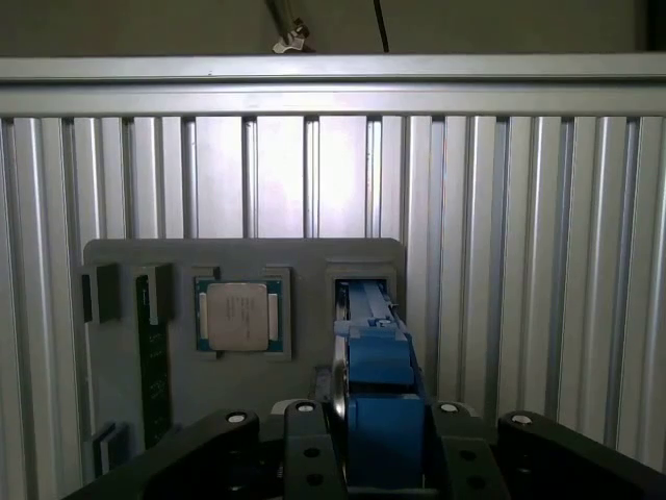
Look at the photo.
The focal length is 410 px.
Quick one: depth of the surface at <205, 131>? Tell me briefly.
Roughly 25.9 cm from the viewpoint.

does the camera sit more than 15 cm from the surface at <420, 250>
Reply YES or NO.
YES

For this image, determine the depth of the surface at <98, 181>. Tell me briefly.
The depth is 26.6 cm.

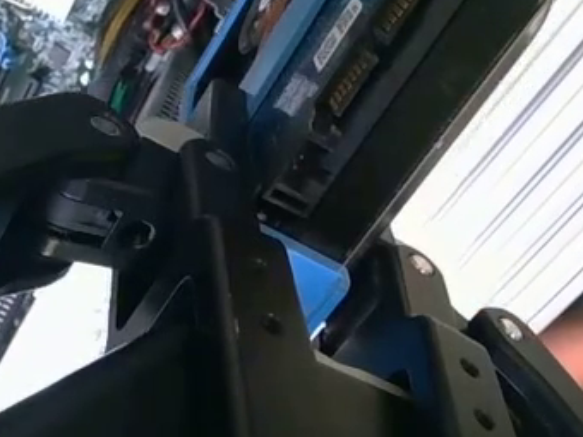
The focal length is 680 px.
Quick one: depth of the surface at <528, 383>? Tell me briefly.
Roughly 10.8 cm from the viewpoint.

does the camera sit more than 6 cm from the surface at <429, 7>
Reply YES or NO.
YES

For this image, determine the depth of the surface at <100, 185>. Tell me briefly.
The depth is 9.9 cm.

